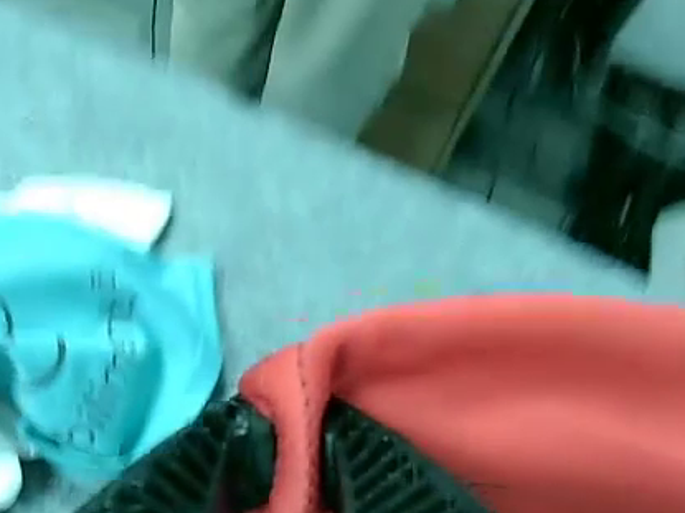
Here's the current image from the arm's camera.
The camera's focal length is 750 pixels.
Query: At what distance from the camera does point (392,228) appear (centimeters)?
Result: Approximately 53.1 centimeters.
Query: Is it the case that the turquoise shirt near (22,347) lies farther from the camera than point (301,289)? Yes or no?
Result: No.
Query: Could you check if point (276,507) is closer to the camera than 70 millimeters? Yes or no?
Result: No.
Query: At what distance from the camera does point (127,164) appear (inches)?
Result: It's roughly 20.3 inches from the lens.
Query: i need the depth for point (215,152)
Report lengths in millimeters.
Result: Looks like 539 millimeters.
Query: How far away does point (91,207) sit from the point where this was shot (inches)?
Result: 19.2 inches.
